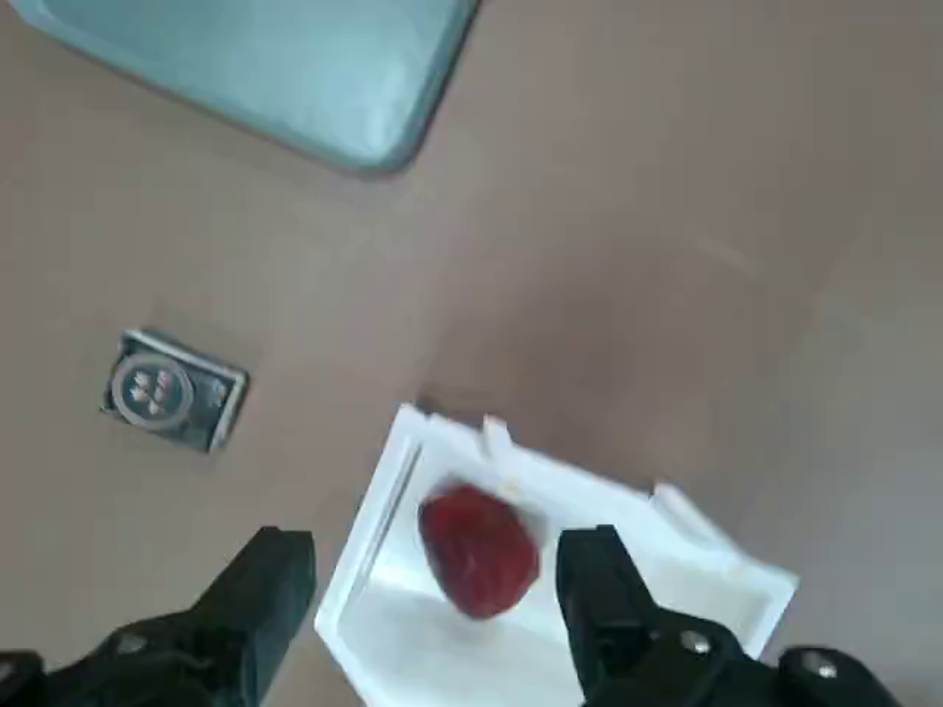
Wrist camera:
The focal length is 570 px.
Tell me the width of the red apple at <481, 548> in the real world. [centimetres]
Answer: 6.3
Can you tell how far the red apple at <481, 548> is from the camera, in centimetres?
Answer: 33.6
